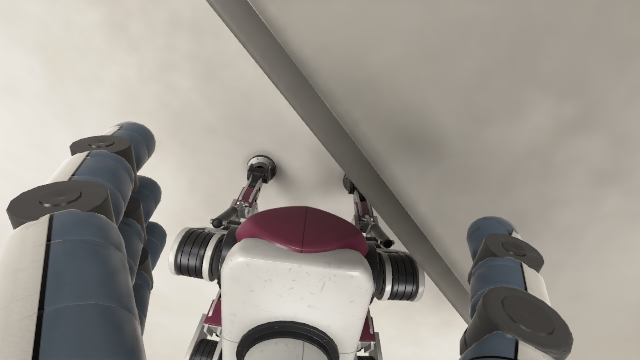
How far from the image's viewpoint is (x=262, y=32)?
184 millimetres

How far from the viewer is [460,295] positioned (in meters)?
0.28

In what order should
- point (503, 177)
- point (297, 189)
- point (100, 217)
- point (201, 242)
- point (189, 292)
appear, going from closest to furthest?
1. point (100, 217)
2. point (503, 177)
3. point (201, 242)
4. point (297, 189)
5. point (189, 292)

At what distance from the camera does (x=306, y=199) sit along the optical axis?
108.6 cm

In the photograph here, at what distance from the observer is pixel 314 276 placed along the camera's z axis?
0.51 m

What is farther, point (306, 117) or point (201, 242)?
point (201, 242)

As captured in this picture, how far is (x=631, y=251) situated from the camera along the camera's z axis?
196 millimetres

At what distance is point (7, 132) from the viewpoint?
3.278 feet

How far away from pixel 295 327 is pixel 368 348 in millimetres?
359

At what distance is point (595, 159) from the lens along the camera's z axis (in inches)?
6.65

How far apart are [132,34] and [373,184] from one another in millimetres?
938

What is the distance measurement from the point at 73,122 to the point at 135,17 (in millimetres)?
403

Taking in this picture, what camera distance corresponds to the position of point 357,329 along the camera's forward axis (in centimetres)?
56.8

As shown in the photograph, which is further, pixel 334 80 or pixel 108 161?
pixel 334 80

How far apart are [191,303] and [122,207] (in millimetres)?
1441

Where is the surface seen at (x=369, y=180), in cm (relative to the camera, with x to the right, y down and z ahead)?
(3.6, 0.0, 22.7)

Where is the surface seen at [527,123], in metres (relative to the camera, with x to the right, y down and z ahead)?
(0.108, -0.029, 0.161)

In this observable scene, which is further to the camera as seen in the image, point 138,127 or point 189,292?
point 189,292

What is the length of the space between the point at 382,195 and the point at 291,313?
39.7 centimetres

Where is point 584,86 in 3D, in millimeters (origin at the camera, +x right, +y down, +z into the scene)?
(130, -46, 152)

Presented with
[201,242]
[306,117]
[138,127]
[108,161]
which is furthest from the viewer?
[201,242]

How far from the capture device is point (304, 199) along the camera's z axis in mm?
1087

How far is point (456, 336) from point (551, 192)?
4.826 feet
